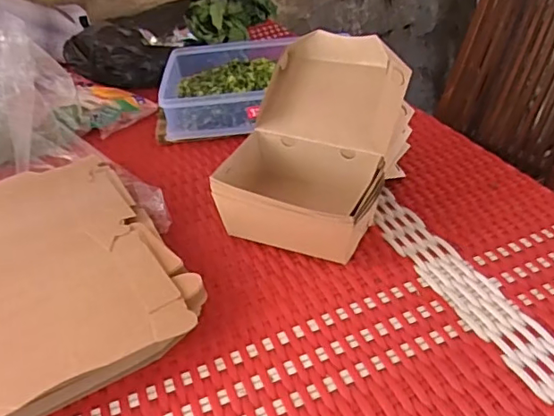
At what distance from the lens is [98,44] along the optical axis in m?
0.857

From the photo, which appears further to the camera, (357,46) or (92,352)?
(357,46)

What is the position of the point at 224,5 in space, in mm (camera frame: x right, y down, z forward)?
(-90, -351, 938)

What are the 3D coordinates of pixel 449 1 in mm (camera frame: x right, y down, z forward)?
(508, -610, 1549)

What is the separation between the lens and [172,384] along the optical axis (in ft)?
1.325

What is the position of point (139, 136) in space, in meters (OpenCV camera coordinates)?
(-0.187, -0.098, 0.749)

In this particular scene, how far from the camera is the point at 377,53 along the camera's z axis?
0.498 meters

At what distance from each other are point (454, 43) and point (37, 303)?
1495 millimetres

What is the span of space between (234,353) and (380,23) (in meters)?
1.306

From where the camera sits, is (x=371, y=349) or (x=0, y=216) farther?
(x=0, y=216)

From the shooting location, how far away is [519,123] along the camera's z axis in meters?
1.202

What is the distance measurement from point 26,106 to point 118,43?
0.622 feet

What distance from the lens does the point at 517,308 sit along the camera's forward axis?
41.7cm

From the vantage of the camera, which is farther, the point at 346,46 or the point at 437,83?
the point at 437,83

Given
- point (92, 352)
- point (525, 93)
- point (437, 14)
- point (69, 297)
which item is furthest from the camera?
point (437, 14)

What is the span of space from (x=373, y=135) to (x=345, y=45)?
0.319ft

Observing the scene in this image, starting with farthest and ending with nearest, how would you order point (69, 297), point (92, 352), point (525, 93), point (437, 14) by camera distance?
point (437, 14), point (525, 93), point (69, 297), point (92, 352)

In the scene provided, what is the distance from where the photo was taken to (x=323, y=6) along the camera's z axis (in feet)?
4.673

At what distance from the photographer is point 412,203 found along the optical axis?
0.553 meters

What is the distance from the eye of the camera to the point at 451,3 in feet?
5.088

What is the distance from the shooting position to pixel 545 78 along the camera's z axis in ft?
3.782

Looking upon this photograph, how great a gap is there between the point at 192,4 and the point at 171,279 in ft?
2.076

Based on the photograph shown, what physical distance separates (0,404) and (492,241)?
411 mm
